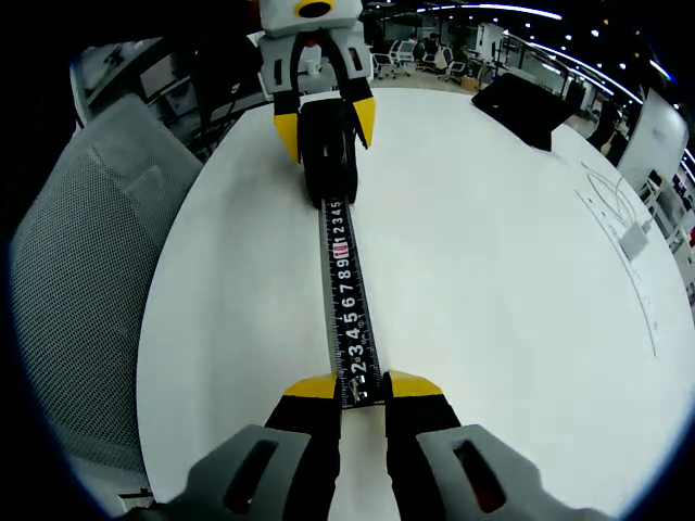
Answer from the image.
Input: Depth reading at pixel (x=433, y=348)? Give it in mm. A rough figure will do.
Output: 131 mm
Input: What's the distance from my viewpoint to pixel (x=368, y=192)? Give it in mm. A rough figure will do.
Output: 211 mm
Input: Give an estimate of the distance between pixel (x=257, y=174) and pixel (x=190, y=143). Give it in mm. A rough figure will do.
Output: 1507 mm
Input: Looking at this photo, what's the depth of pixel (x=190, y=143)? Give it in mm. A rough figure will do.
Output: 1097 mm
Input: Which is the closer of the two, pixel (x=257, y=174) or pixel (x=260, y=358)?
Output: Pixel (x=260, y=358)
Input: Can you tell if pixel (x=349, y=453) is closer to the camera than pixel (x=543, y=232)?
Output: Yes
